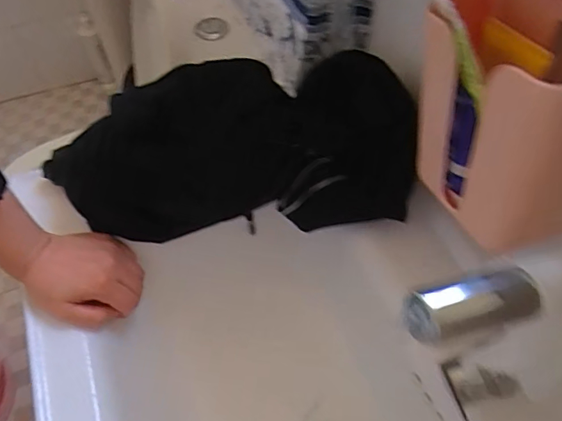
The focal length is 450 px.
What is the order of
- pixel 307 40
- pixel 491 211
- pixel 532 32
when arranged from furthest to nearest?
pixel 307 40 > pixel 491 211 > pixel 532 32

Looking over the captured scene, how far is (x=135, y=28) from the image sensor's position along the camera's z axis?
1.05 metres

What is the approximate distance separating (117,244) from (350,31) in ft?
1.28

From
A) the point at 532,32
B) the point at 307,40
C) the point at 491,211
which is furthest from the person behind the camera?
the point at 307,40

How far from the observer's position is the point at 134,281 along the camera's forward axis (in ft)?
1.58

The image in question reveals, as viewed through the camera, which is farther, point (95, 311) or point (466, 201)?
point (95, 311)

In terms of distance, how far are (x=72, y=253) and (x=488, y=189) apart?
394mm

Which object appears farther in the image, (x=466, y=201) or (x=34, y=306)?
(x=34, y=306)

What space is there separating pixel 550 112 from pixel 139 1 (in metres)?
0.90

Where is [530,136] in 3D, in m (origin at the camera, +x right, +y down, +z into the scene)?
(0.165, -0.049, 0.298)

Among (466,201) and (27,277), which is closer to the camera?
(466,201)

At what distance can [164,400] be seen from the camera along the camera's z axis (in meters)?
0.56

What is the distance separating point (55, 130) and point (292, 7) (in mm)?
1597

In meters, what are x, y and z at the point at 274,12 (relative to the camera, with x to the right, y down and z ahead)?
(-0.008, -0.274, 0.624)

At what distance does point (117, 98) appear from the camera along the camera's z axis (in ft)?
1.48

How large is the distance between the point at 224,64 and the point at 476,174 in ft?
1.01

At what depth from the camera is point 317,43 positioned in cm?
57.4

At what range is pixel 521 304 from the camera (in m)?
0.21

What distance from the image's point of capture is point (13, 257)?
0.42m

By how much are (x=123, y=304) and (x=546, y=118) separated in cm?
40.7

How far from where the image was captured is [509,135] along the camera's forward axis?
0.31 metres

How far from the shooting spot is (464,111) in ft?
1.08

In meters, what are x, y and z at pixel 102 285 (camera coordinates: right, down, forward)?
(-0.177, 0.074, 0.446)
